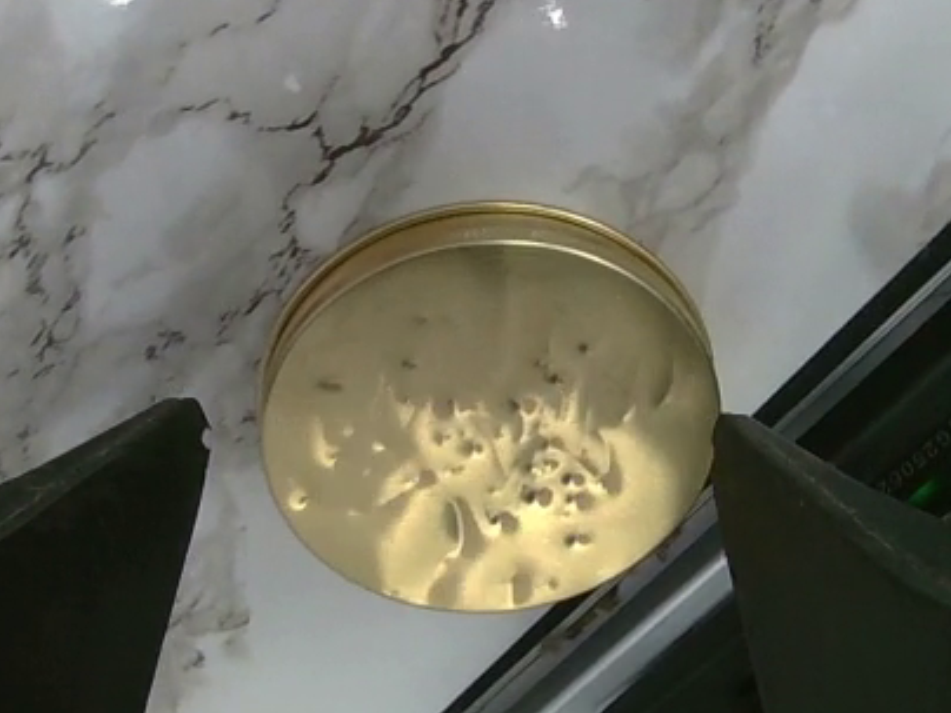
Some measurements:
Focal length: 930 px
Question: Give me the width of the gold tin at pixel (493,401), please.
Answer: 79 mm

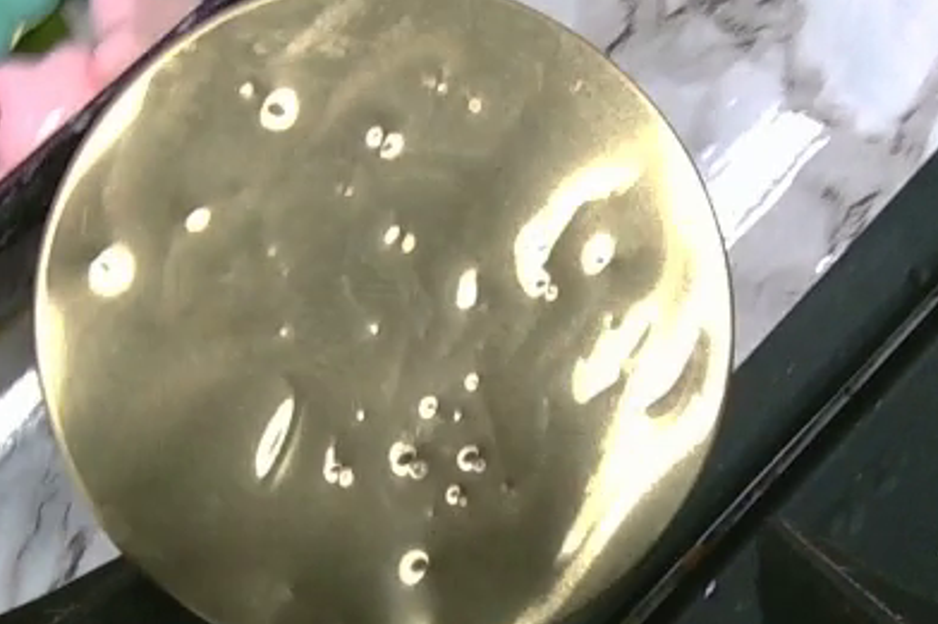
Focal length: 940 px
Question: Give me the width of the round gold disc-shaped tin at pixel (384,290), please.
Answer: 74 mm

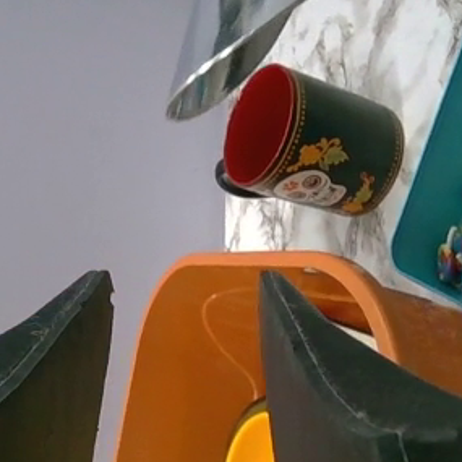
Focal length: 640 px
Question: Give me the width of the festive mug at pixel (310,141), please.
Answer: 96 mm

